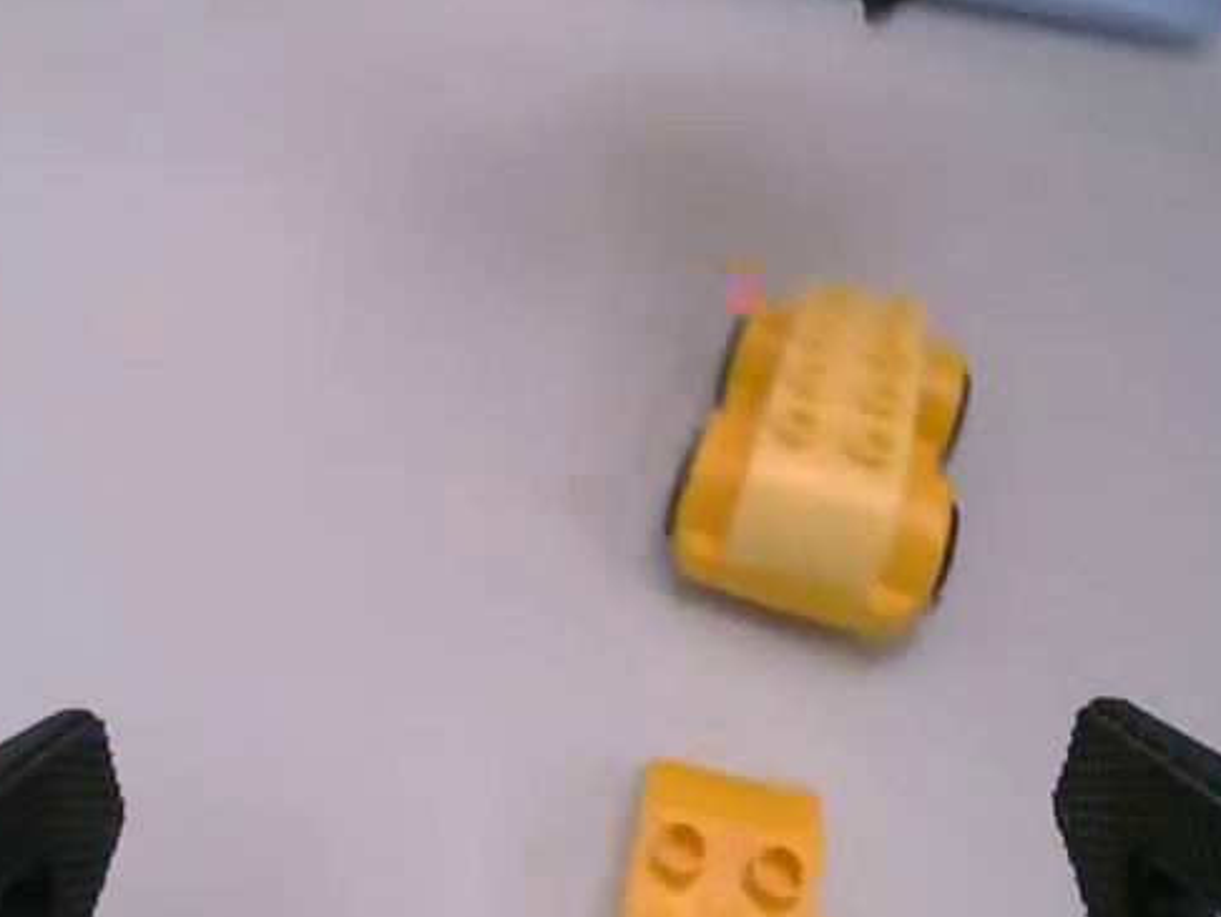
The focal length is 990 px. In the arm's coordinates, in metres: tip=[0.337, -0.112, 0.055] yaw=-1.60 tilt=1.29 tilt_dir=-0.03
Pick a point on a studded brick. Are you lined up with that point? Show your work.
Studded brick: at (714, 893)
Going straight down, the gripper lands: below the picture
Offset right in the picture: about 0.020 m
Offset up in the picture: about 0.020 m
Picture right, in the arm's axes = (cos(yaw), sin(yaw)) = (cos(-1.60), sin(-1.60)) = (-0.029, -1.000)
Picture up, in the arm's axes = (-sin(yaw), cos(yaw)) = (1.000, -0.029)
Move = offset right * picture right + offset up * picture up = 0.020 * (-0.029, -1.000) + 0.020 * (1.000, -0.029) = (0.019, -0.021) m
Target = tip + move = (0.337, -0.112) + (0.019, -0.021) = (0.356, -0.133) m
Length of the move = sqrt(0.019^2 + (-0.021)^2) = 0.028 m
Lined up (within 0.02 m)? 0.028 >= 0.02, so no
